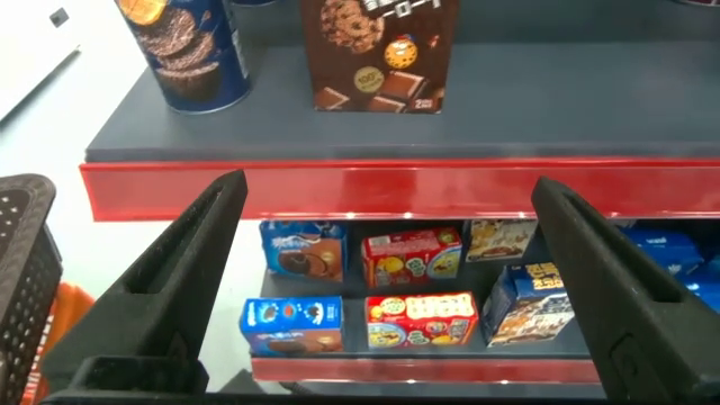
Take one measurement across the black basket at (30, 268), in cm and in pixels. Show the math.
Actual span ≈ 14.8 cm
Opposite edges: (30, 174), (30, 369)
Span in pixels = 369 - 174 = 195 px
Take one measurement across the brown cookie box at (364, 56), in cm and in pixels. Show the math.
Actual span ≈ 8.3 cm
Opposite edges: (307, 56), (449, 56)
Span in pixels = 449 - 307 = 142 px
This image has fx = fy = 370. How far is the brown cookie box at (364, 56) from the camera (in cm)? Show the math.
Depth = focal length · actual span / span in pixels = 370 · 8.3 / 142 = 21.6 cm
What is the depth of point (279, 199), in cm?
23.5
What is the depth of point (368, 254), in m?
0.527
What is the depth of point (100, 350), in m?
0.066
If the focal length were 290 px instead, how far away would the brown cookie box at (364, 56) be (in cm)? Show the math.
Depth = focal length · actual span / span in pixels = 290 · 8.3 / 142 = 17.0 cm
